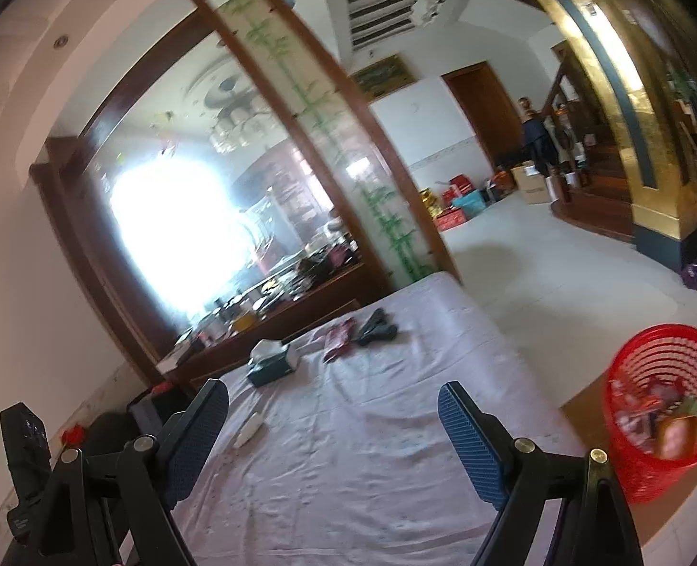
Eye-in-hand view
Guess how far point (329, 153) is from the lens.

107.0cm

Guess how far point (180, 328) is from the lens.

145.6cm

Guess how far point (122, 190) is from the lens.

116.3cm

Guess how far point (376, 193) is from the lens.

112.1cm

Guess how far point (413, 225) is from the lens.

115.6cm

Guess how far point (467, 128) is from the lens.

387.1cm

